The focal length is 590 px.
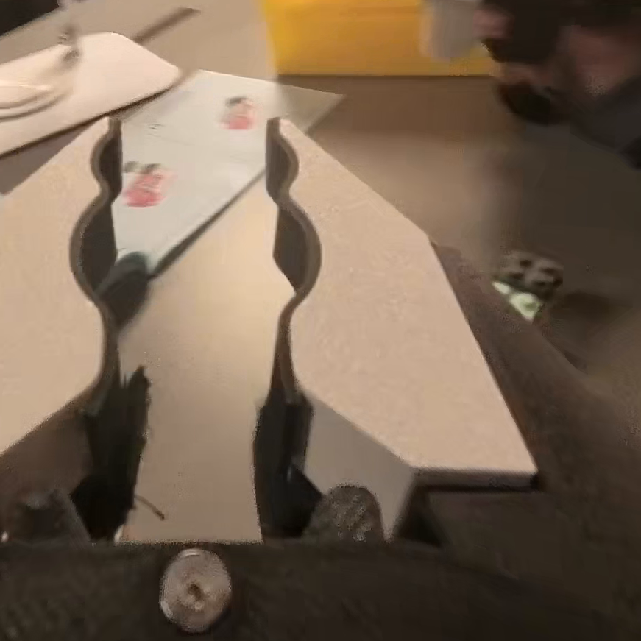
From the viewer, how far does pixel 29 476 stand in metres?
0.065

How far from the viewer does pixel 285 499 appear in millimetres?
213

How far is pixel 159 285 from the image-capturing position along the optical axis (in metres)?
0.276

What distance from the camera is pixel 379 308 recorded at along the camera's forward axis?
0.289 feet

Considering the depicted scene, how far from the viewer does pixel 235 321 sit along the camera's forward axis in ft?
0.859

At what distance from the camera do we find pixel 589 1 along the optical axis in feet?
0.813

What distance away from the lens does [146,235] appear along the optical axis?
296 millimetres
